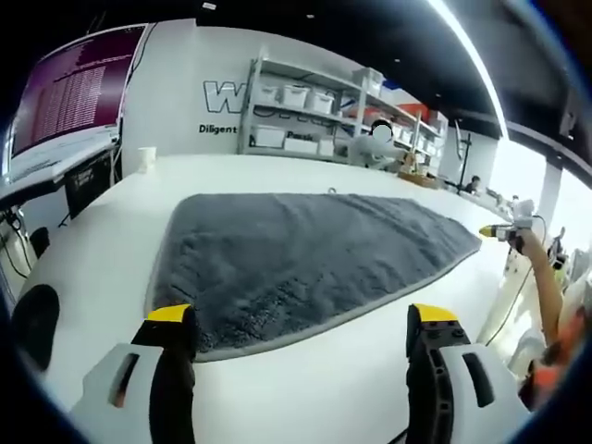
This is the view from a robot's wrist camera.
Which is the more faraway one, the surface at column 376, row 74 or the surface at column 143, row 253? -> the surface at column 376, row 74
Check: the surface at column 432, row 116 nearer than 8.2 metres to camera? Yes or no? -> yes
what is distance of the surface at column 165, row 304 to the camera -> 0.12 metres
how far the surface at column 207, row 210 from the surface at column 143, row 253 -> 0.13 metres
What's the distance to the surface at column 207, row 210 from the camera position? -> 0.29 metres
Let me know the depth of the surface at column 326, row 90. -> 2.65 metres
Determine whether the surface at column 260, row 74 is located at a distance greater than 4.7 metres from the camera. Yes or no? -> no
